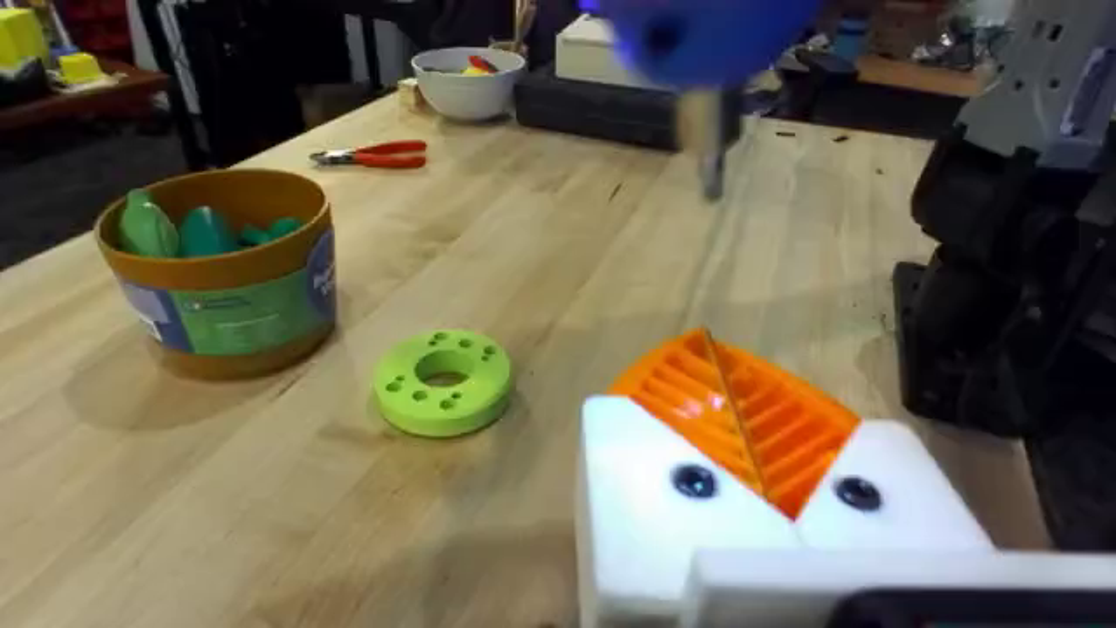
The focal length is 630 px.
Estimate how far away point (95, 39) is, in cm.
318.5
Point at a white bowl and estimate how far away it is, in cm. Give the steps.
Position in the image: (471, 98)
Edges: (419, 84), (513, 84)
Span in the image = 513 - 419 = 94 px
Real span ~ 12.2 cm
Depth = focal length * real span / span in the image = 630 * 12.2 / 94 = 81.8 cm
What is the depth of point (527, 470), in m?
0.369
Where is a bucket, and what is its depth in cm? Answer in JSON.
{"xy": [234, 307], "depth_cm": 38.6}
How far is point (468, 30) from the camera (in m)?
1.561
